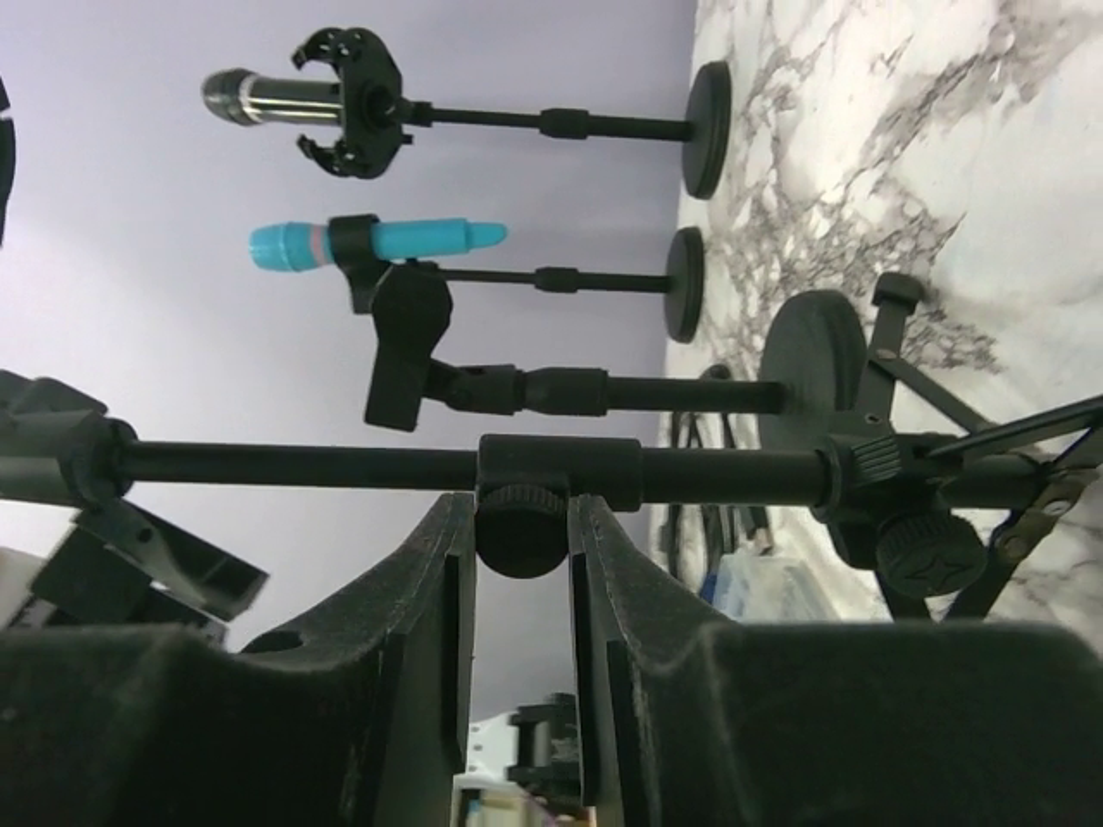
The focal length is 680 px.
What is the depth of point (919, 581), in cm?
15.4
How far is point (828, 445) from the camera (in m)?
0.172
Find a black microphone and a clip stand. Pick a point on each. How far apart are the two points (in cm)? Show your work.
Black microphone: at (247, 99), depth ~ 54.7 cm
Clip stand: at (376, 111), depth ~ 49.2 cm
Difference in the image plane ~ 12.6 cm
Depth difference = 54.7 - 49.2 = 5.5 cm
Distance = sqrt(difference in the image plane**2 + depth difference**2) = sqrt(12.6**2 + 5.5**2) = 13.7 cm
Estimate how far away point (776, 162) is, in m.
0.419
